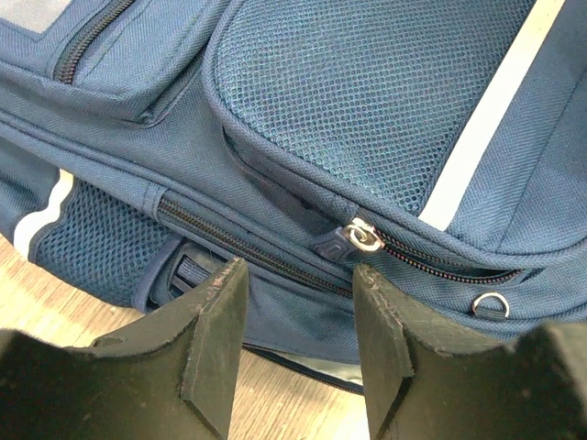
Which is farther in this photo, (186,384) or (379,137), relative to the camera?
(379,137)

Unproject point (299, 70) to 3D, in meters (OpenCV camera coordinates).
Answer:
(0.002, -0.052, 0.137)

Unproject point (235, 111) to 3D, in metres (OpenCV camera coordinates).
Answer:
(-0.019, -0.036, 0.132)

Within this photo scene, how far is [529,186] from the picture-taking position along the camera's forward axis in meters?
0.128

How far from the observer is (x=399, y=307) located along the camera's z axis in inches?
3.74

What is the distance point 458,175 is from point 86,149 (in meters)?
0.149

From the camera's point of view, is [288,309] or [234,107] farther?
[288,309]

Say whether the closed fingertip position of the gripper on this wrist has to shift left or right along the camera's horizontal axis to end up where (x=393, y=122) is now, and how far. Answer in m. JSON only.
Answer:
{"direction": "right", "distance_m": 0.032}

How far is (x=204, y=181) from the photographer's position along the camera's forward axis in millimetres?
160

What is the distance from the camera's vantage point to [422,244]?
0.123m

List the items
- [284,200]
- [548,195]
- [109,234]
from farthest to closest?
[109,234]
[284,200]
[548,195]

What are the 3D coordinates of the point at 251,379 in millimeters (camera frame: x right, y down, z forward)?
(-24, 94, 233)

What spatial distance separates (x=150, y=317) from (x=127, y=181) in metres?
0.095

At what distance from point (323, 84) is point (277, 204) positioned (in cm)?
4.9

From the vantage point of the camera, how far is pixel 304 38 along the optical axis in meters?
0.141

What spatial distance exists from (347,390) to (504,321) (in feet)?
0.306

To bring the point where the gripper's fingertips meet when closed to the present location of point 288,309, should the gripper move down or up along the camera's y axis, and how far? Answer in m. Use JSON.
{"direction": "down", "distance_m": 0.021}

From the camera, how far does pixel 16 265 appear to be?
0.257 meters

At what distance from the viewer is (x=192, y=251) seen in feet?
0.626

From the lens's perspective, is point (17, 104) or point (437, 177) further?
point (17, 104)

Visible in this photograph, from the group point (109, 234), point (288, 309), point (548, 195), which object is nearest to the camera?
point (548, 195)

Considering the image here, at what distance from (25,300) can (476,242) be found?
0.855ft

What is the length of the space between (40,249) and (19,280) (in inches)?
2.85

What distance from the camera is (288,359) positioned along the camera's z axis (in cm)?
21.2

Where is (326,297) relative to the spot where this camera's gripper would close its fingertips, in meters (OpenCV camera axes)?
(0.012, 0.014, 0.019)

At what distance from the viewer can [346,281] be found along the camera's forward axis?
158mm

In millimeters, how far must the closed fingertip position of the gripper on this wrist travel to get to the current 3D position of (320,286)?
18
